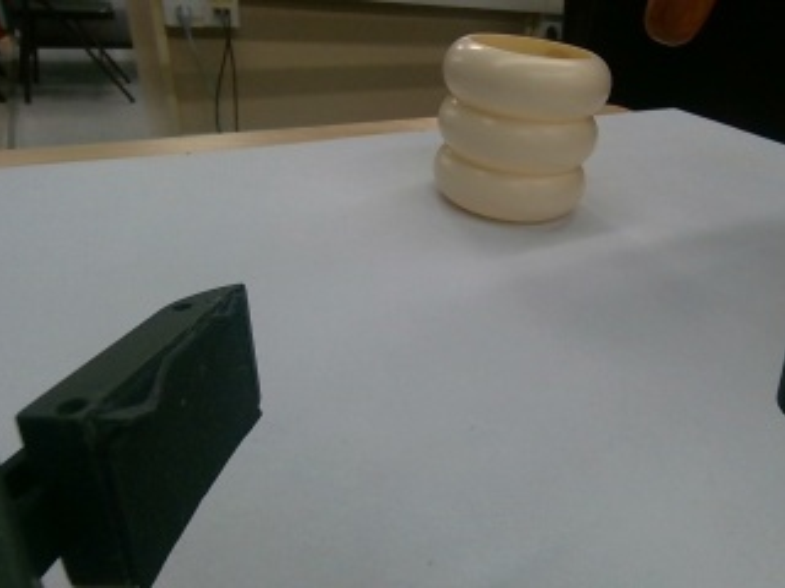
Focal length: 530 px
width (the cup) = 10cm
sensor-to-cup distance = 31cm
